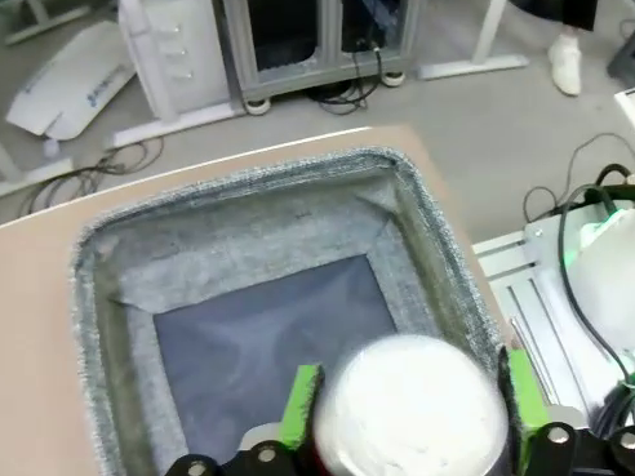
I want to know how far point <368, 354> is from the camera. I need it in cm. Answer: ~10.4 cm
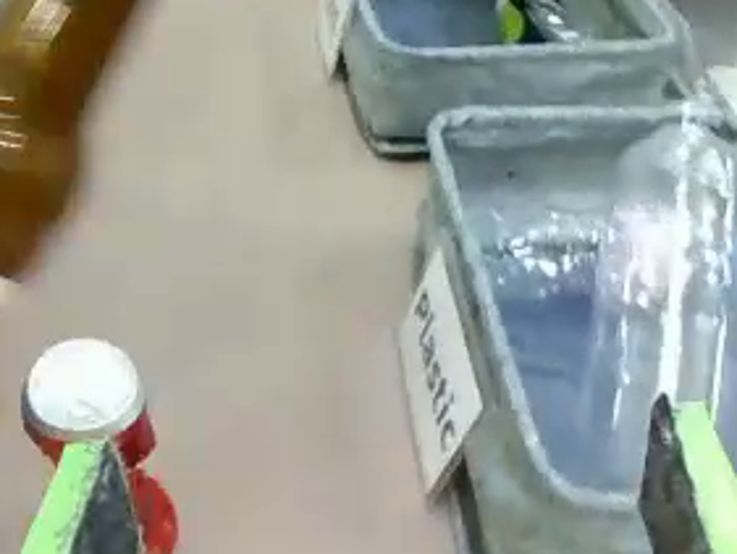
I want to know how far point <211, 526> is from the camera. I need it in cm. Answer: ~46.2 cm
